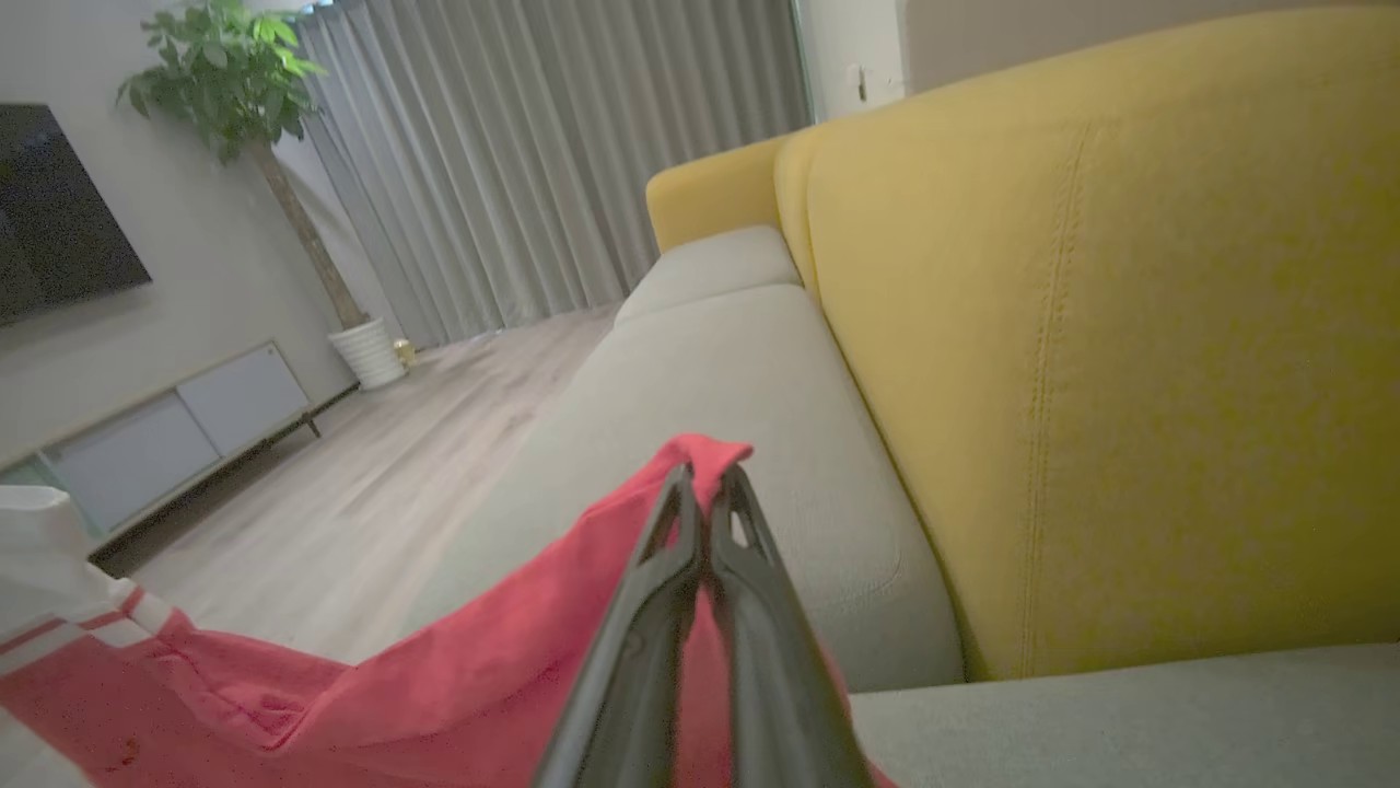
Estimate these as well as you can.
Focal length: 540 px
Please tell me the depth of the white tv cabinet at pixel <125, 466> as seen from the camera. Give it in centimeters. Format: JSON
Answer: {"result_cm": 178.2}
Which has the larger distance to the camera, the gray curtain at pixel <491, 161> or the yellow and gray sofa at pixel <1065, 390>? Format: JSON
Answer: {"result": "gray curtain"}
